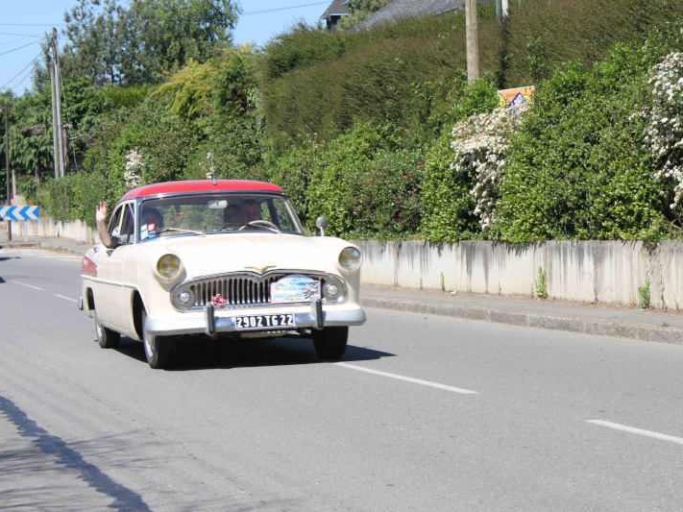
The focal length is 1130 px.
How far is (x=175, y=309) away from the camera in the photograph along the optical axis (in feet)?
32.9

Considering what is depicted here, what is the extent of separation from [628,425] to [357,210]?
14.6 meters

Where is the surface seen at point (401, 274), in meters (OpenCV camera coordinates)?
(1.08, 0.33, 20.42)

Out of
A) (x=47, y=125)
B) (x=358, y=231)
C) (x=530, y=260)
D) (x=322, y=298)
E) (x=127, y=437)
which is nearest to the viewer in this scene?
(x=127, y=437)

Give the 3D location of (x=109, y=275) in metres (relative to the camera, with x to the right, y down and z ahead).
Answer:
(-2.40, 0.20, 11.72)

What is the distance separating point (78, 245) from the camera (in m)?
45.7

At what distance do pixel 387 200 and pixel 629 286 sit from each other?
23.0 ft

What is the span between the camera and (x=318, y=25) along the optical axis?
119 feet

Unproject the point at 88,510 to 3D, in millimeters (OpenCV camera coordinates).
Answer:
(-1272, 1282, 5695)

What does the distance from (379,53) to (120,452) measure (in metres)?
20.5

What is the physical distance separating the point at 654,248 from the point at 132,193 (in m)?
6.44

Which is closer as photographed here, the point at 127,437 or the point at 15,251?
the point at 127,437

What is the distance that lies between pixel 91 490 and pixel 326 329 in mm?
5020

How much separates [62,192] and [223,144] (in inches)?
829

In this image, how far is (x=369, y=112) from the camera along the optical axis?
1057 inches

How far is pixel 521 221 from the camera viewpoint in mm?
16586

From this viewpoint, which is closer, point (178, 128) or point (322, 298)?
point (322, 298)

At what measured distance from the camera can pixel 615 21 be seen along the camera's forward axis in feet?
61.7

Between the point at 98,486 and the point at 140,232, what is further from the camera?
the point at 140,232

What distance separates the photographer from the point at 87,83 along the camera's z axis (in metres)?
78.4

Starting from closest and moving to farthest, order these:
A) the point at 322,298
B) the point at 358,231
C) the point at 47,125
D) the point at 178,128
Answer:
the point at 322,298, the point at 358,231, the point at 178,128, the point at 47,125

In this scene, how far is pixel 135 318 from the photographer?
1087 cm

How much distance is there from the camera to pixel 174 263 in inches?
397
